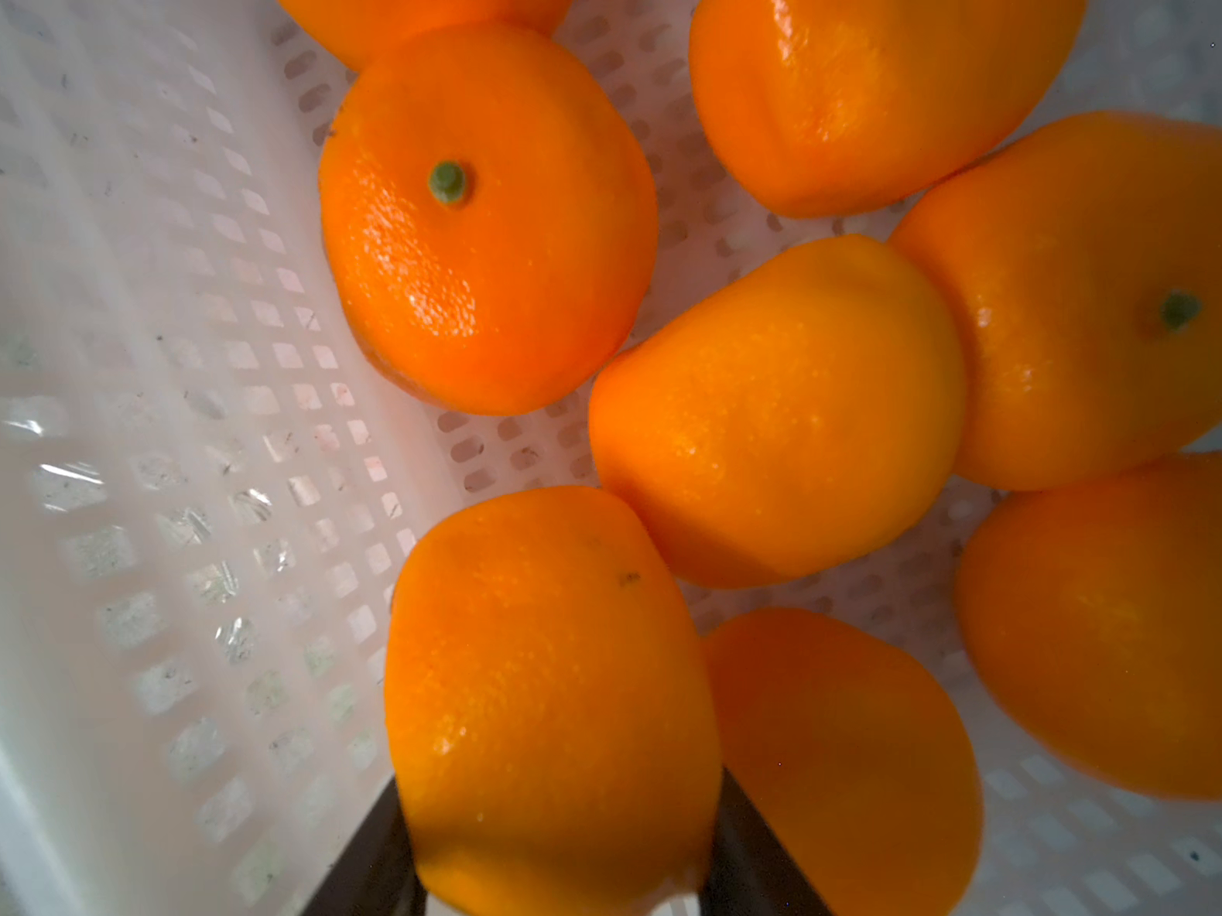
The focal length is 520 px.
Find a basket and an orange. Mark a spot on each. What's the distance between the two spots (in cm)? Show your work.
Basket: pixel (118, 466), depth ≈ 7.8 cm
Orange: pixel (490, 201), depth ≈ 9.4 cm
Gap across the image ≈ 7.0 cm
Depth gap = 9.4 − 7.8 = 1.6 cm
Straight-line distance = √(gap across the image² + depth gap²) = √(7.0² + 1.6²) = 7.2 cm
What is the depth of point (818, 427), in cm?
8.6
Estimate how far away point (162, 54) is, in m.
0.108
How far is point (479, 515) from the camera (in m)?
0.087
